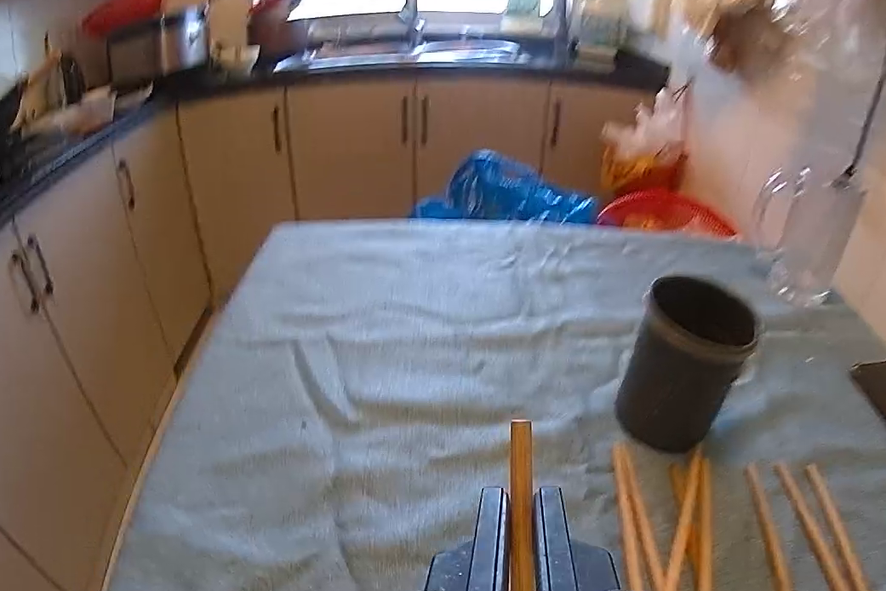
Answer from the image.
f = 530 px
To get to the grey cloth at (334,439) in this view, which way must the dark phone at (883,381) slide, left or right?
left

Is the width of the dark utensil cup at (688,309) over 10 centimeters?
No

which direction does the dark phone at (883,381) need to be dragged to reach the dark utensil cup at (688,309), right or left?
left

Direction in the image for moving the dark utensil cup at (688,309) to the grey cloth at (334,439)? Answer up or down.
down

